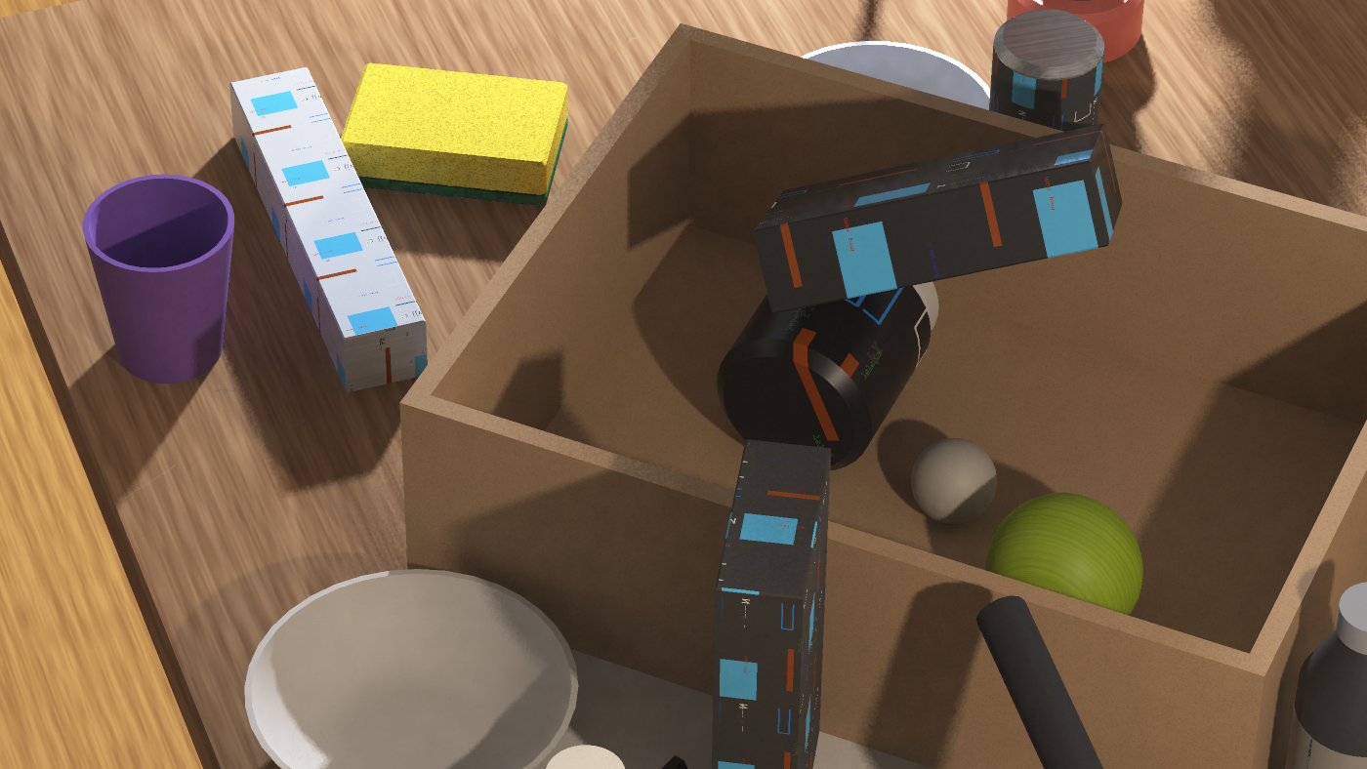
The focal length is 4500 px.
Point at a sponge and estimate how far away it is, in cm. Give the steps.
Location: (456, 133)
Opposite edges: (346, 123), (562, 145)
Apparent span = sqrt((562 - 346)^2 + (145 - 123)^2) = 217 px
True span ≈ 10.9 cm
Depth = focal length * true span / apparent span = 4500 * 10.9 / 217 = 226.0 cm
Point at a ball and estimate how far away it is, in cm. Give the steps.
Location: (954, 480)
Opposite edges: (911, 481), (996, 481)
Apparent span = 996 - 911 = 85 px
True span ≈ 3.9 cm
Depth = focal length * true span / apparent span = 4500 * 3.9 / 85 = 206.5 cm
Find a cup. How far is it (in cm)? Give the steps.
Location: (163, 272)
Opposite edges: (158, 175), (158, 383)
Apparent span = 383 - 175 = 208 px
True span ≈ 10.0 cm
Depth = focal length * true span / apparent span = 4500 * 10.0 / 208 = 216.3 cm
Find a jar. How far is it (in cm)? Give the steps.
Location: (826, 369)
Opposite edges: (756, 310), (898, 397)
Apparent span = sqrt((898 - 756)^2 + (397 - 310)^2) = 167 px
True span ≈ 7.8 cm
Depth = focal length * true span / apparent span = 4500 * 7.8 / 167 = 210.2 cm
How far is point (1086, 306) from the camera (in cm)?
217.1
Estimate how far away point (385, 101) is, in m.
2.281
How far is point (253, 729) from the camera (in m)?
1.943
